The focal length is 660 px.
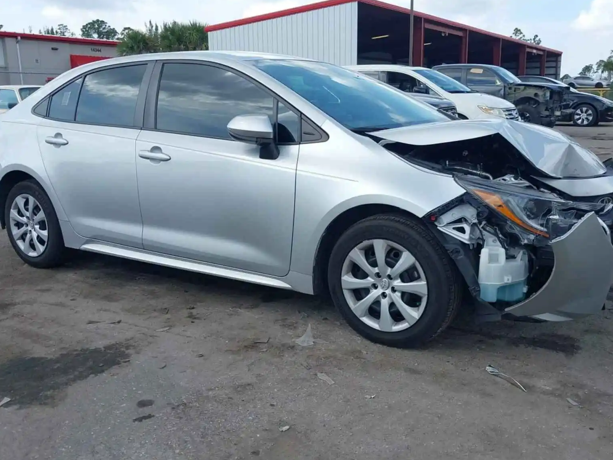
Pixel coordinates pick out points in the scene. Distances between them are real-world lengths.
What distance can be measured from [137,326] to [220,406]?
1.28m

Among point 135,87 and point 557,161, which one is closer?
point 557,161

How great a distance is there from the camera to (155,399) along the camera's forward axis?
329cm

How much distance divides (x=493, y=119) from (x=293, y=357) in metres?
2.09

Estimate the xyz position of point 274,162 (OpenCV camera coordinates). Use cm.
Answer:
(-20, -41, 405)

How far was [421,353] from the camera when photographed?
12.4 feet

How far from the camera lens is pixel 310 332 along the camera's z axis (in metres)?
4.12

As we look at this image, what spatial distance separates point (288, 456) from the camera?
9.18ft

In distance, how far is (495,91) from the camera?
17125 mm

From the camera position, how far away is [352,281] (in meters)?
3.86

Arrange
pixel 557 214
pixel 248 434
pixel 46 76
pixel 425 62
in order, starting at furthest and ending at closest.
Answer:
1. pixel 425 62
2. pixel 46 76
3. pixel 557 214
4. pixel 248 434

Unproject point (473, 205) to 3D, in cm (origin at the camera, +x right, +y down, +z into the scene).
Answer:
(89, -13, 351)

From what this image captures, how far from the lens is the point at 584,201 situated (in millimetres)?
3890

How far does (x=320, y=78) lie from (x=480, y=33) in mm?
32519

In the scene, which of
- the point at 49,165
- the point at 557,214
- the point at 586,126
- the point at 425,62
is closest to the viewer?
the point at 557,214

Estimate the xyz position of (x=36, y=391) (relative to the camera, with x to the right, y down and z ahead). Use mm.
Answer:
(-1388, 832, 3398)

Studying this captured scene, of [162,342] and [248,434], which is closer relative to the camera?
[248,434]

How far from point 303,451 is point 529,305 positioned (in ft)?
4.81

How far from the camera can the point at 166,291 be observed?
4.96 metres

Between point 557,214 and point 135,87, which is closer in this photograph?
point 557,214

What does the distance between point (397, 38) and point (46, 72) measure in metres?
18.5

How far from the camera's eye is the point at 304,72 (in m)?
4.60

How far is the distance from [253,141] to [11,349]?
191cm
